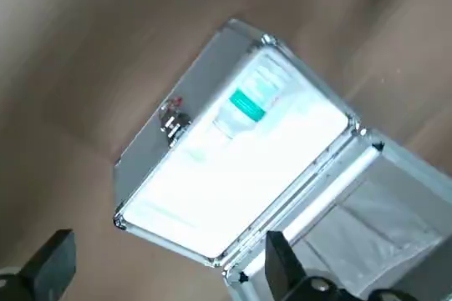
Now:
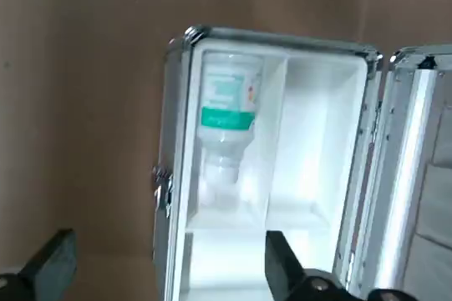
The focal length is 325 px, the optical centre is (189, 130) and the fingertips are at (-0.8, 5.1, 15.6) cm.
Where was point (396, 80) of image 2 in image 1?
[355, 145]
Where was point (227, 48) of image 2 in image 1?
[279, 62]
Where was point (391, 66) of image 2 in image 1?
[359, 135]
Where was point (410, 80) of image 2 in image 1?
[362, 150]
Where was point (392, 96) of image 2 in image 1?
[346, 153]
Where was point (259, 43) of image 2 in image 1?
[298, 70]
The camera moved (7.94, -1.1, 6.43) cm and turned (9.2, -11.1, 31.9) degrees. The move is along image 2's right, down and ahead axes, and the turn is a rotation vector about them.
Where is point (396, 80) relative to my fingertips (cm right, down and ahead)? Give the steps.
Match in image 1: (355, 145)
Lens distortion: small
Corrected for the turn = (355, 145) rotated by (-9.2, 11.1, -31.9) degrees = (435, 80)
Disparity in x = 435 - 396 = 39 px
Pixels from centre = 435 - 189 = 246 px
Depth = (focal length × move right - pixels from centre × move ahead) / disparity = (325 × 7.94 - 246 × 6.43) / 39 = (2580.5 - 1581.78) / 39 = 998.72 / 39 = 25.6 cm
Right of the camera ≈ 16.5 cm
Down from the camera ≈ -4.0 cm
From the fingertips = (right, down, depth) - fingertips = (16.5, -4.0, 25.6) - (-0.8, 5.1, 15.6) = (17.3, -9.1, 10.0) cm
Between the fingers? no
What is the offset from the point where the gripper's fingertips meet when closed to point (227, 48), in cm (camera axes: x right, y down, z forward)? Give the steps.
Match in image 1: (279, 62)
Lens distortion: small
Corrected for the turn = (279, 62) rotated by (-9.2, 11.1, -31.9) degrees = (306, 55)
Disparity in x = 306 - 227 = 79 px
Pixels from centre = 306 - 189 = 117 px
Depth = (focal length × move right - pixels from centre × move ahead) / disparity = (325 × 7.94 - 117 × 6.43) / 79 = (2580.5 - 752.31) / 79 = 1828.19 / 79 = 23.1 cm
Right of the camera = (x - centre x) × depth / focal length = (227 - 189) × 23.1 / 325 = 2.7 cm
Down from the camera = (y - centre y) × depth / focal length = (48 - 130) × 23.1 / 325 = -5.8 cm
From the fingertips = (right, down, depth) - fingertips = (2.7, -5.8, 23.1) - (-0.8, 5.1, 15.6) = (3.5, -10.9, 7.5) cm
Between the fingers? no
